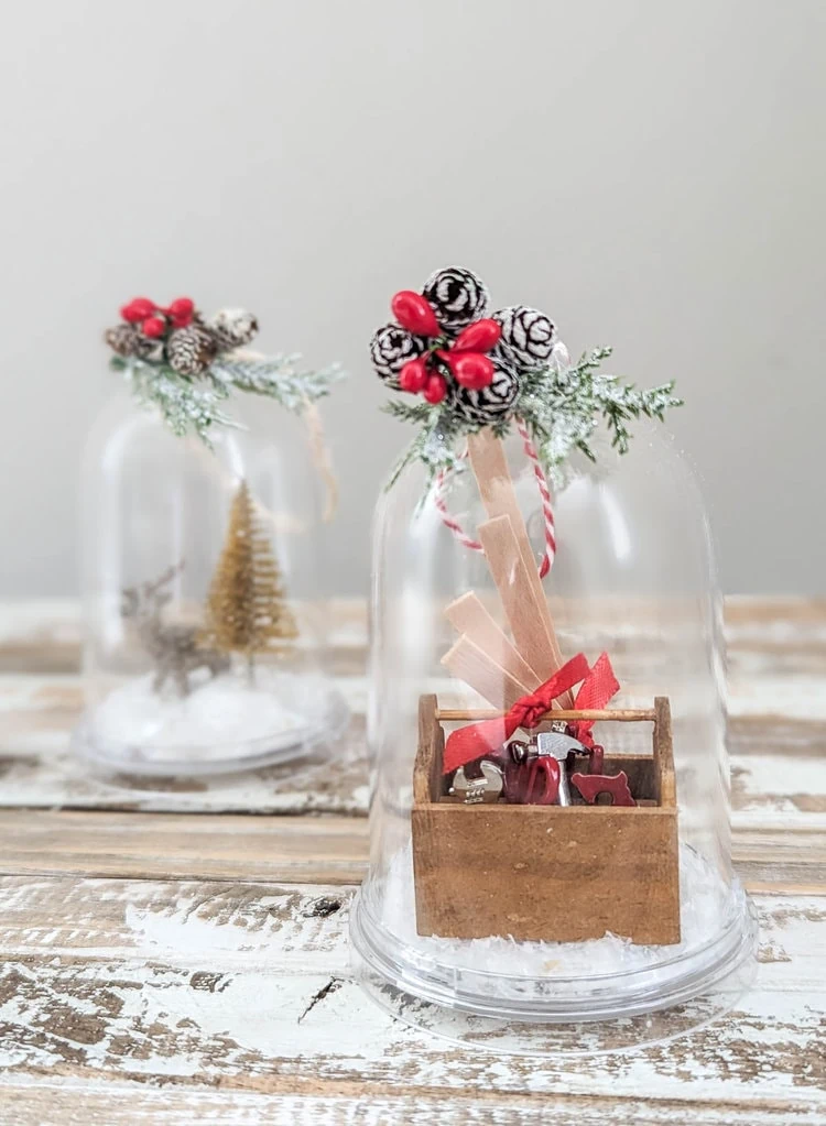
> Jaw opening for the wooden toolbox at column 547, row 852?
5.1 centimetres
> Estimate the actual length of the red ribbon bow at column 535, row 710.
3.9 centimetres
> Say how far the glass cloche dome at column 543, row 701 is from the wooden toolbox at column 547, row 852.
3.1 centimetres
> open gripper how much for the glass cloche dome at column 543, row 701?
7.1 centimetres
